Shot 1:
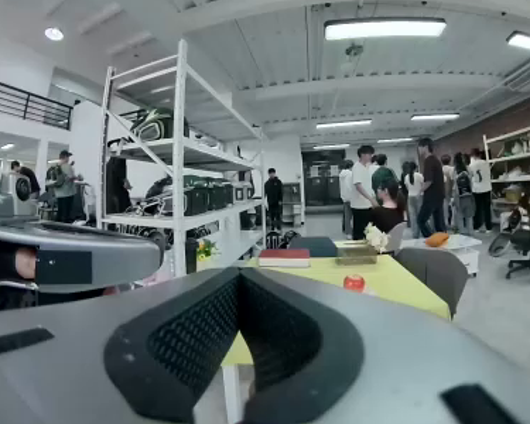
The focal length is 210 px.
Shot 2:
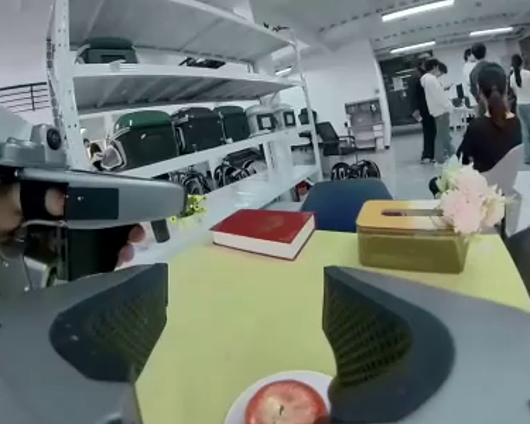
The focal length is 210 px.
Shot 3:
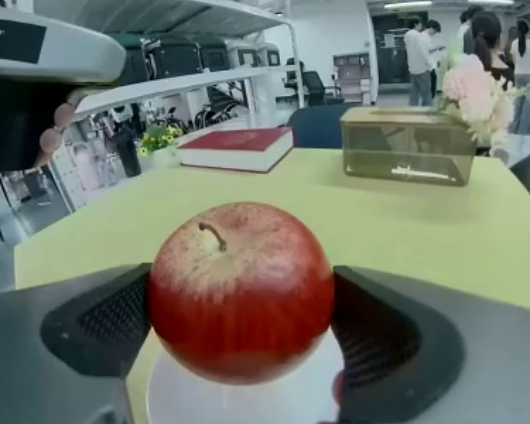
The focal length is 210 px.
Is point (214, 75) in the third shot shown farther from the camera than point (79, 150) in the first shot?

no

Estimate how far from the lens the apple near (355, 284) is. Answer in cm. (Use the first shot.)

roughly 78 cm

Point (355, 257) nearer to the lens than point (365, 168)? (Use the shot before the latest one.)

yes

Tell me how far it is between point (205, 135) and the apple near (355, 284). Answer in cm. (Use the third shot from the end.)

roughly 233 cm

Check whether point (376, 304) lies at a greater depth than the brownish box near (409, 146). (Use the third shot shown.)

no

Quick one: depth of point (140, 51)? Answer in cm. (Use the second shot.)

roughly 110 cm

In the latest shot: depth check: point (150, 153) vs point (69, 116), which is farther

point (150, 153)

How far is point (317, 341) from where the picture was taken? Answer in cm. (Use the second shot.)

roughly 31 cm

